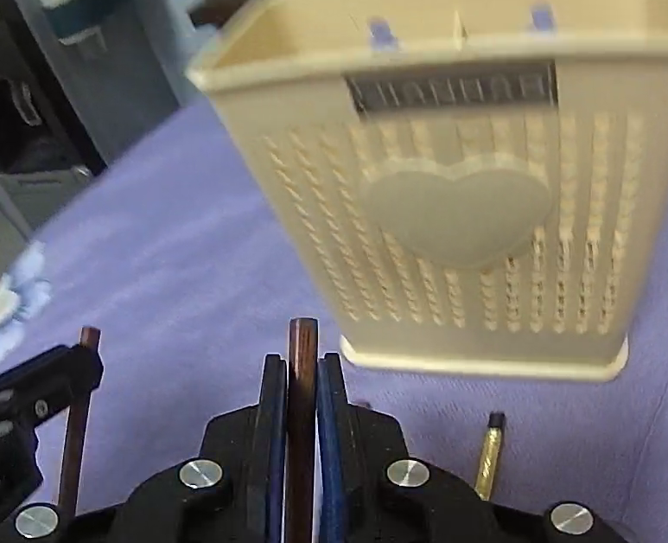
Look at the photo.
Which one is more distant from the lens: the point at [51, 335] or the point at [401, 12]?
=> The point at [51, 335].
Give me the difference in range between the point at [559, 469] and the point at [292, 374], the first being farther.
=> Approx. 0.065 m.
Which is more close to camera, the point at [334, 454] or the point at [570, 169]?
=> The point at [334, 454].
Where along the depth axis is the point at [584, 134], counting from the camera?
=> Approx. 0.121 m.
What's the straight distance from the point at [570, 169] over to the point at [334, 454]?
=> Approx. 0.095 m.
